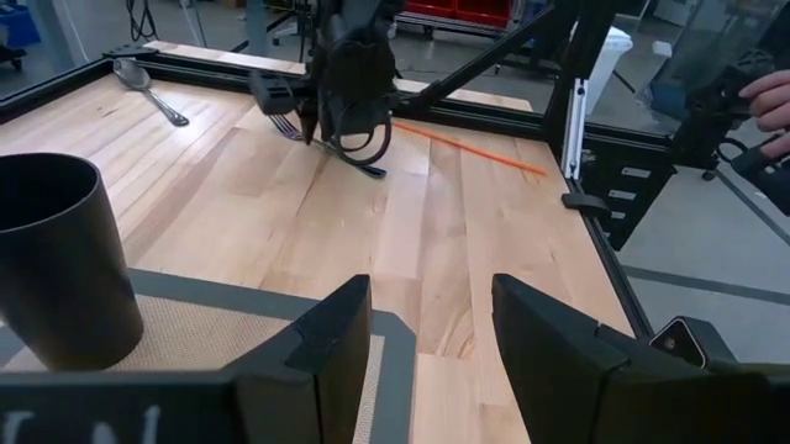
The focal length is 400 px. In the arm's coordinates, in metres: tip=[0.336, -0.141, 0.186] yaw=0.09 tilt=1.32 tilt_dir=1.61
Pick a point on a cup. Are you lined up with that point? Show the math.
Cup: pixel (69, 312)
Spot straight below the gripper: below the picture
Error right in the picture: about -0.181 m
Error up in the picture: about 0.083 m
Picture right, in the arm's axes = (cos(yaw), sin(yaw)) = (cos(0.09), sin(0.09)) = (0.996, 0.090)
Picture up, in the arm's axes = (-sin(yaw), cos(yaw)) = (-0.090, 0.996)
Move = error right * picture right + error up * picture up = -0.181 * (0.996, 0.090) + 0.083 * (-0.090, 0.996) = (-0.188, 0.066) m
New position = tip + move = (0.336, -0.141) + (-0.188, 0.066) = (0.148, -0.075) m
Distance to move = sqrt((-0.188)^2 + 0.066^2) = 0.199 m
Lined up (within 0.02 m)? 0.199 >= 0.02, so no
